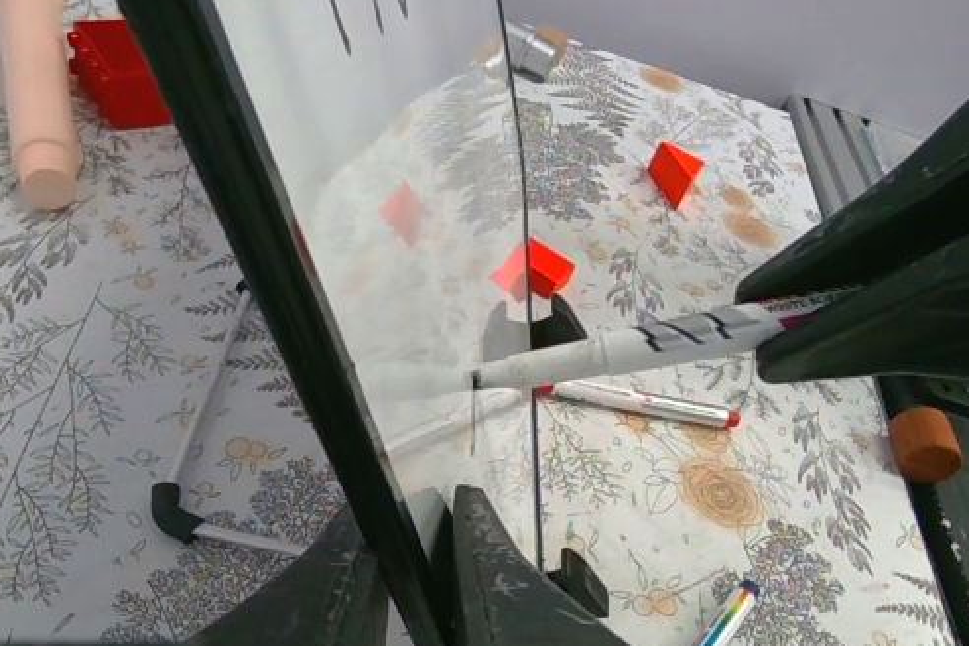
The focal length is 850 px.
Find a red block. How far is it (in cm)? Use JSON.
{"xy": [109, 65], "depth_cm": 46.0}
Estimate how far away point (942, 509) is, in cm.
43.0
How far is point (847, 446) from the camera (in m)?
0.450
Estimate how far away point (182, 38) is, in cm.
6.5
